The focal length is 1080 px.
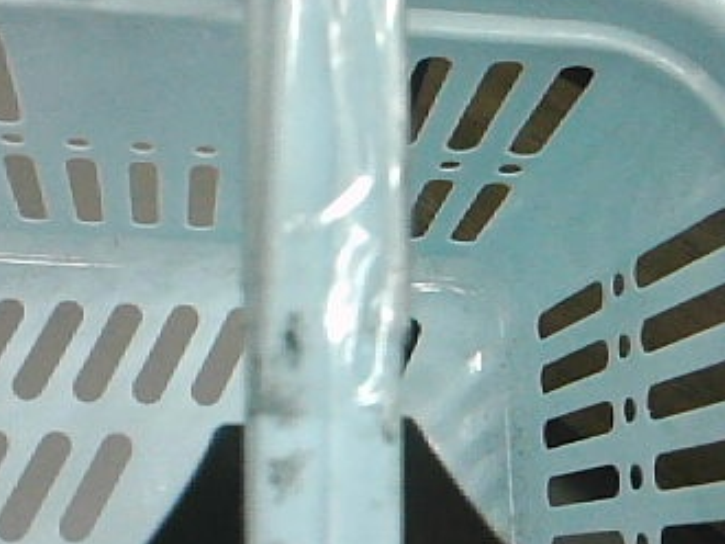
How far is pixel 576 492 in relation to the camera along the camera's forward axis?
1.005ft

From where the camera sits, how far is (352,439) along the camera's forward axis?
0.310 ft

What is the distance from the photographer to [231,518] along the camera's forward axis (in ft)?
0.304

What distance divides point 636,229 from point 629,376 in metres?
0.038

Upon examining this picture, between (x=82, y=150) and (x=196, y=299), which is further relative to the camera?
(x=196, y=299)

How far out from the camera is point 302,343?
9.5cm

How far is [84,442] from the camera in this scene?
12.61 inches

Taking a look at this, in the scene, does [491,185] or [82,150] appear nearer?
[82,150]

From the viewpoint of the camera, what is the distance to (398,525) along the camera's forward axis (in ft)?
0.306

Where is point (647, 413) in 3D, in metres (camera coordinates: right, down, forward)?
(0.070, 0.035, 0.274)

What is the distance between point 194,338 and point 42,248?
0.055 metres

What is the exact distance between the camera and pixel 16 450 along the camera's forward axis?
0.316 meters

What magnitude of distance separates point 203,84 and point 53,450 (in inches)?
5.10

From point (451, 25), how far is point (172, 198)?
113 millimetres

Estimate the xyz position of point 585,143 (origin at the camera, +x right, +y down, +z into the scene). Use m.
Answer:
(0.055, -0.032, 0.273)

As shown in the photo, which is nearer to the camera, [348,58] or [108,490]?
[348,58]

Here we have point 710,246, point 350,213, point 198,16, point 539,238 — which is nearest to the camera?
point 350,213

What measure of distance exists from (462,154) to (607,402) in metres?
0.078

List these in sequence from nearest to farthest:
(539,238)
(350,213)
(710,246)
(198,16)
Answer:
(350,213) < (198,16) < (710,246) < (539,238)

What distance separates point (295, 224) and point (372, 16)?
0.021 metres

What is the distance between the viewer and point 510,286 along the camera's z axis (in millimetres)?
337

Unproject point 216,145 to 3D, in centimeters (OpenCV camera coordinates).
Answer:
(-3.8, -3.3, 27.8)

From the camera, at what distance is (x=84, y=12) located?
0.722ft
